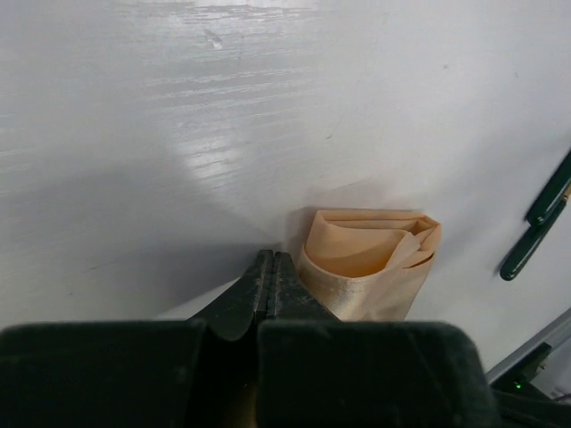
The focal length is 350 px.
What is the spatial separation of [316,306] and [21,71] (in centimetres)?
9.1

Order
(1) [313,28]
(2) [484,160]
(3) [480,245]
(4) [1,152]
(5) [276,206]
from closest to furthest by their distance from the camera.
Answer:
(4) [1,152] → (1) [313,28] → (5) [276,206] → (2) [484,160] → (3) [480,245]

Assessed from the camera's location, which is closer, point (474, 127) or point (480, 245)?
point (474, 127)

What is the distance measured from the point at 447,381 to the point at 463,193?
0.675ft

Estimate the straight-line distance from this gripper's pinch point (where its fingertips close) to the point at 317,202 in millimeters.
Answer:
30

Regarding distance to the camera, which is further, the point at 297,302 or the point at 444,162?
the point at 444,162

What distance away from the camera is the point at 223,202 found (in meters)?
0.13

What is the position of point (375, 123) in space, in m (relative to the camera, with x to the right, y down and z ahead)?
(0.037, -0.041, 0.149)

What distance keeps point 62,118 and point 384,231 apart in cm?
12.2

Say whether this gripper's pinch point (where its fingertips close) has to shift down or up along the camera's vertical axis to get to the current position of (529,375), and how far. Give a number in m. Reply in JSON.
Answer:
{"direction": "down", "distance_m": 0.213}

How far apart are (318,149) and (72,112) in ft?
0.28

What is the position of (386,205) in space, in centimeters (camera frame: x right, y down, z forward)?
(5.0, -0.7, 17.8)

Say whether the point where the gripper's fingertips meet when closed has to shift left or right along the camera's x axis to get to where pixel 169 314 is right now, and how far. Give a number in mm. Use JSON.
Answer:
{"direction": "left", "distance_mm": 40}

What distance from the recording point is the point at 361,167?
15.6 centimetres

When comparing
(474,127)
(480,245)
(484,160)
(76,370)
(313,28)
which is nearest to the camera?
(76,370)

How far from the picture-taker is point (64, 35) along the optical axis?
83 millimetres

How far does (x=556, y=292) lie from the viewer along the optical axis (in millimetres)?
430

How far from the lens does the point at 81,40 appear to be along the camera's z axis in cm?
8.6

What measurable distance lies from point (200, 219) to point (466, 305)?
0.847ft

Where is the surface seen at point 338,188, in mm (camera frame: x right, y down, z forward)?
(22, -13, 154)

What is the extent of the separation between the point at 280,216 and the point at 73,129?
0.08 metres

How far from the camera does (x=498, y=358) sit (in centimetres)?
42.4

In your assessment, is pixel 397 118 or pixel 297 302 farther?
pixel 397 118

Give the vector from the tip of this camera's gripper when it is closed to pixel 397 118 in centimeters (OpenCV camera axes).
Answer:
(5.4, -6.1, 0.5)

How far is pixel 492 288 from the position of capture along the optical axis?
309 mm

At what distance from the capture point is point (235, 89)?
11.1 cm

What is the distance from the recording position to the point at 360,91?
0.451 ft
